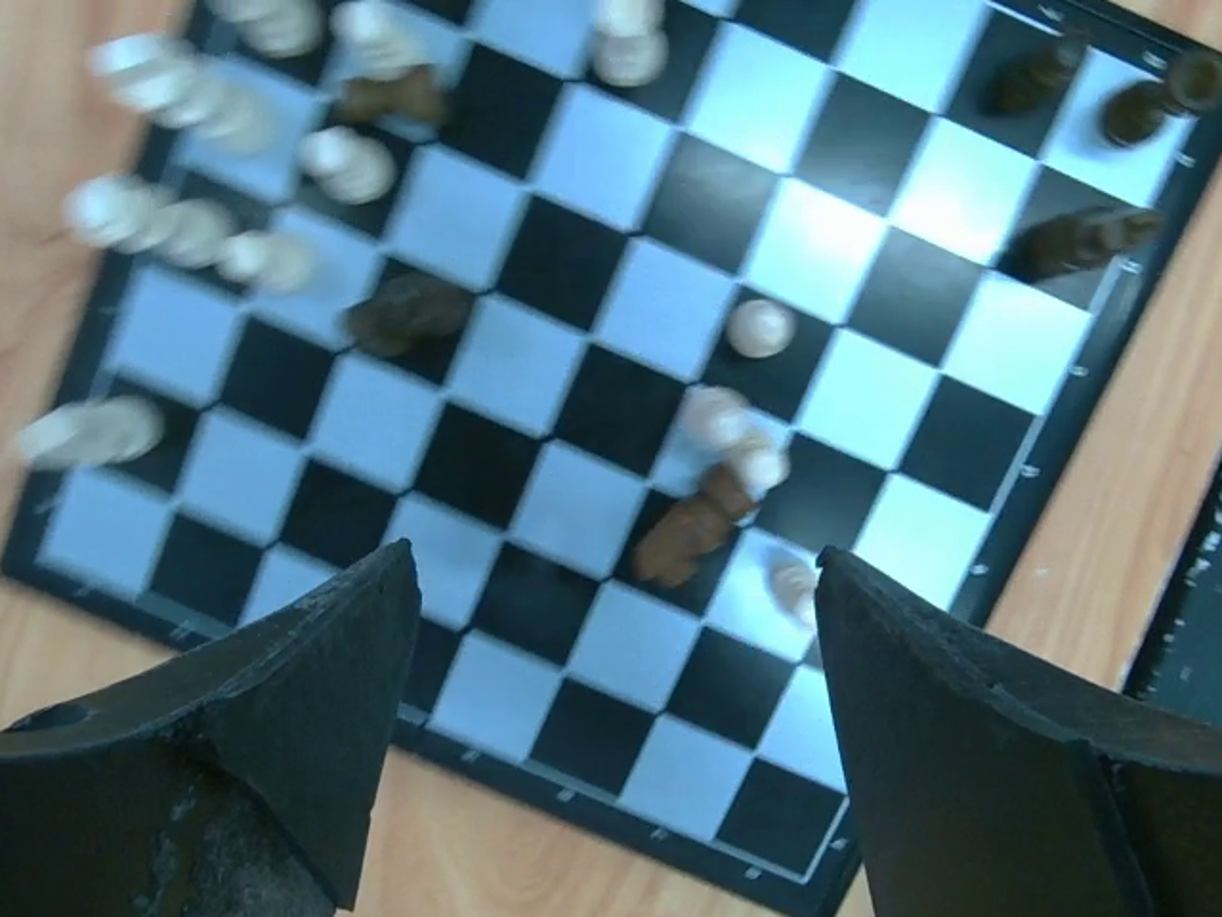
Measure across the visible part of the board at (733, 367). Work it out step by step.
True size ≈ 24.8 cm
Endpoints: (250, 157), (1041, 502)
Size in pixels = √((1041 − 250)² + (502 − 157)²) = 863 px
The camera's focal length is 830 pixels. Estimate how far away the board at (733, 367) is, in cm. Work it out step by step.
Depth = focal length × true size ÷ size in pixels = 830 × 24.8 ÷ 863 = 23.9 cm
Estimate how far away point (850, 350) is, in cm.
23.5
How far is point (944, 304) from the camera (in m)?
0.233
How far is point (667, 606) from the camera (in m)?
0.246
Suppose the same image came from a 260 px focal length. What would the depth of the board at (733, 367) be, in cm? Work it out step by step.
Depth = focal length × true size ÷ size in pixels = 260 × 24.8 ÷ 863 = 7.5 cm
